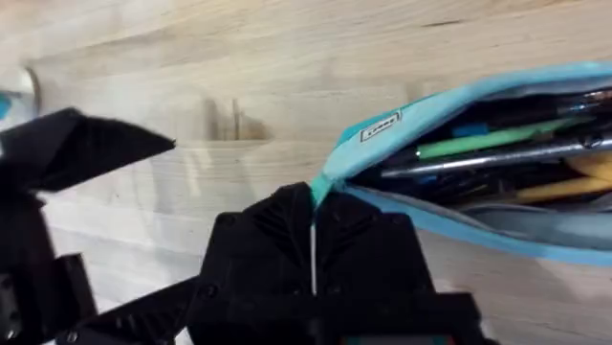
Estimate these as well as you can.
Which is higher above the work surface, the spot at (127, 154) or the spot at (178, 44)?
It's the spot at (127, 154).
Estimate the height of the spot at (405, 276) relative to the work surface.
Its height is 20.8 centimetres.
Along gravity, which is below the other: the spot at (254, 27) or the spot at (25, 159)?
It's the spot at (254, 27).
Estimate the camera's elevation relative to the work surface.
The camera is at 30.2 centimetres.
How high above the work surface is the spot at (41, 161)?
It's 18.4 centimetres up.
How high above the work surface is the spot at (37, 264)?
It's 19.1 centimetres up.
